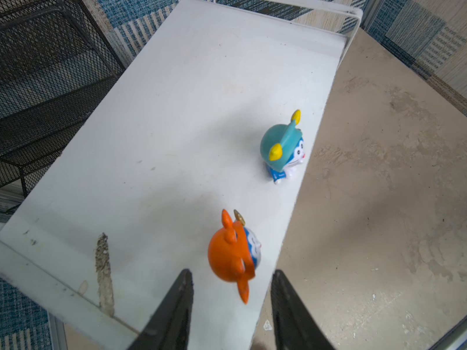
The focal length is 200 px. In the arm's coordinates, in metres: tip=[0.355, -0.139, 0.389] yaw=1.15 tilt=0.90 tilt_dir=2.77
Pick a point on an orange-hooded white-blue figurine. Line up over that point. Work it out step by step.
Orange-hooded white-blue figurine: at (233, 253)
Going straight down, the gripper lands at: (233, 282)
Gap right in the image ≈ 0.000 m
Gap up in the image ≈ 0.011 m
Image right, in the arm's axes = (cos(yaw), sin(yaw)) = (cos(1.15), sin(1.15)) = (0.408, 0.913)
Image up, in the arm's axes = (-sin(yaw), cos(yaw)) = (-0.913, 0.408)
Move = gap right × image right + gap up × image up = 0.000 × (0.408, 0.913) + 0.011 × (-0.913, 0.408) = (-0.010, 0.004) m
Target = tip + move = (0.355, -0.139) + (-0.010, 0.004) = (0.345, -0.135) m
Length of the move = √((-0.010)² + 0.004²) = 0.011 m
Lined up before the move (within 0.02 m)? 0.011 < 0.02, so yes
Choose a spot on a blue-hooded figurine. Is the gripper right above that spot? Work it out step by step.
Blue-hooded figurine: at (282, 146)
Going straight down, the gripper lands at: (233, 282)
Gap right in the image ≈ 0.029 m
Gap up in the image ≈ 0.065 m
Image right, in the arm's axes = (cos(yaw), sin(yaw)) = (cos(1.15), sin(1.15)) = (0.408, 0.913)
Image up, in the arm's axes = (-sin(yaw), cos(yaw)) = (-0.913, 0.408)
Move = gap right × image right + gap up × image up = 0.029 × (0.408, 0.913) + 0.065 × (-0.913, 0.408) = (-0.048, 0.053) m
Target = tip + move = (0.355, -0.139) + (-0.048, 0.053) = (0.307, -0.086) m
Length of the move = √((-0.048)² + 0.053²) = 0.072 m
Lined up (within 0.02 m)? 0.072 ≥ 0.02, so no
